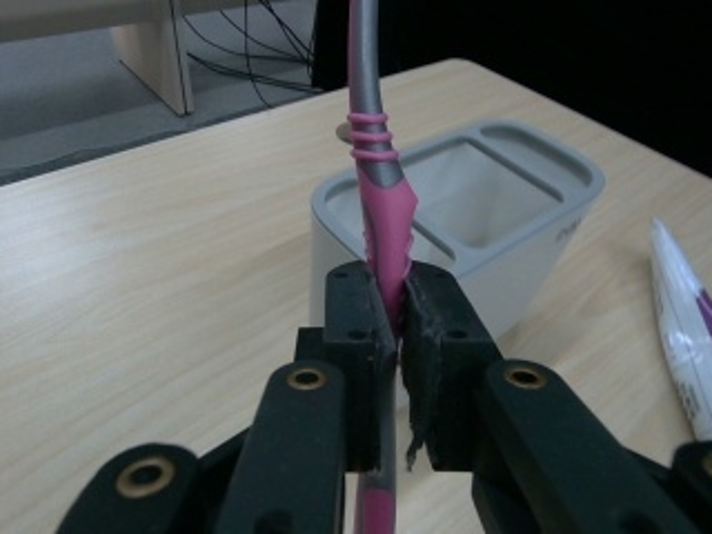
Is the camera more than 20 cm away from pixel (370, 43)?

no

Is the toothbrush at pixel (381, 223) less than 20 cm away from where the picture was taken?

yes

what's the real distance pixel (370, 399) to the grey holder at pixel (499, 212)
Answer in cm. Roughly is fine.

24 cm

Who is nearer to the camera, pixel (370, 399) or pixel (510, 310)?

pixel (370, 399)

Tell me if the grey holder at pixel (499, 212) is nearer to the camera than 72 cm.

yes

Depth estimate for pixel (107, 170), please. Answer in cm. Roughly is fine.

39 cm

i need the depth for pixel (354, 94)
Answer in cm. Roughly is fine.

10 cm

